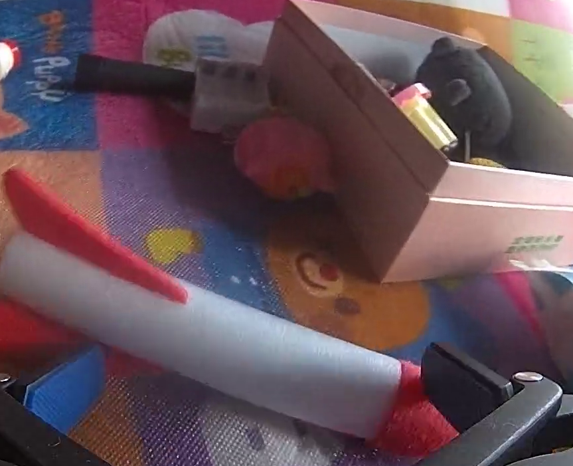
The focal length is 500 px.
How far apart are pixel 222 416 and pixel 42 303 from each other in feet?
0.225

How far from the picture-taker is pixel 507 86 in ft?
1.223

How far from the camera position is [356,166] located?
0.243 meters

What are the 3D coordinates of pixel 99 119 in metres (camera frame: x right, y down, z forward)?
(-0.105, -0.064, 0.262)

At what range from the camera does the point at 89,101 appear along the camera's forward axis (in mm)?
274

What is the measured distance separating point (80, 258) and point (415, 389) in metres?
0.113

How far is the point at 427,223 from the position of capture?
20.7cm

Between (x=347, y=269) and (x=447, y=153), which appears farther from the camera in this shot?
(x=447, y=153)

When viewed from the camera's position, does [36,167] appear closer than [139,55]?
Yes

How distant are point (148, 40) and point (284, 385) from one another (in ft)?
0.972

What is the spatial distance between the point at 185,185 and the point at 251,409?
0.121m

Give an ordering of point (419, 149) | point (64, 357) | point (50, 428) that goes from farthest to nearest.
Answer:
point (419, 149) → point (64, 357) → point (50, 428)

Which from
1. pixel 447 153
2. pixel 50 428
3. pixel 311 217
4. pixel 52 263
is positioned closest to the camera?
pixel 50 428

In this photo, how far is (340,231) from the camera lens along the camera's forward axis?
24.7 centimetres

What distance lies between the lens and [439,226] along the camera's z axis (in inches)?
8.31

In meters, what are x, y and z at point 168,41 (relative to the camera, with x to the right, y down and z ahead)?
(-0.089, -0.146, 0.352)

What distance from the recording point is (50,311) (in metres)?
0.141

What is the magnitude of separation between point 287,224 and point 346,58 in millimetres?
93

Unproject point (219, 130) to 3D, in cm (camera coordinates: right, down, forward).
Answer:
(-3.8, -5.9, 28.2)

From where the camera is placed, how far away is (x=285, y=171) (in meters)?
0.234

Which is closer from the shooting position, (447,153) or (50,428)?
(50,428)

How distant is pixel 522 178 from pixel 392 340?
9.5 centimetres

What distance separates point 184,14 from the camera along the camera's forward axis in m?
0.360
